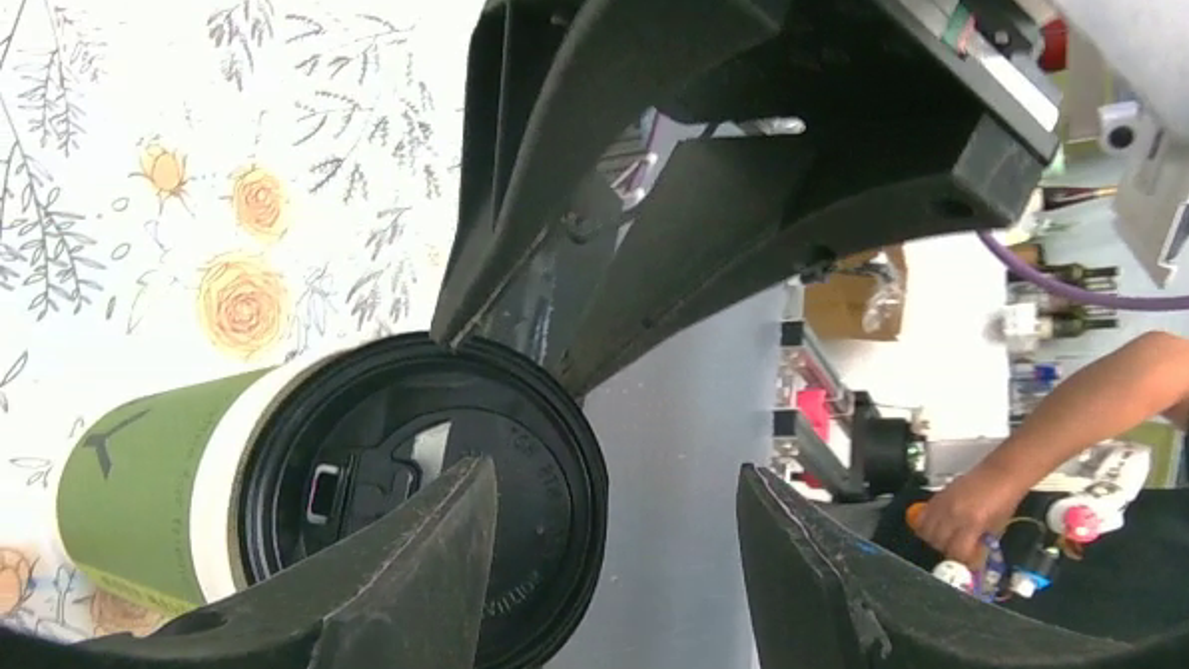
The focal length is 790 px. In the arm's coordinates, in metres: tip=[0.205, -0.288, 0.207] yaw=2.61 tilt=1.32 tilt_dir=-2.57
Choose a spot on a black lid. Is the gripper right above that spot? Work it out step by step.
Black lid: at (348, 448)
Where the gripper would land: (328, 486)
Offset right in the image ~ 0.005 m
Offset up in the image ~ 0.010 m
Image right, in the arm's axes = (cos(yaw), sin(yaw)) = (cos(2.61), sin(2.61)) = (-0.862, 0.507)
Image up, in the arm's axes = (-sin(yaw), cos(yaw)) = (-0.507, -0.862)
Move = offset right * image right + offset up * image up = 0.005 * (-0.862, 0.507) + 0.010 * (-0.507, -0.862) = (-0.009, -0.006) m
New position = tip + move = (0.205, -0.288) + (-0.009, -0.006) = (0.196, -0.294) m
Distance to move = sqrt((-0.009)**2 + (-0.006)**2) = 0.011 m
Lined up (within 0.02 m)? 0.011 < 0.02, so yes
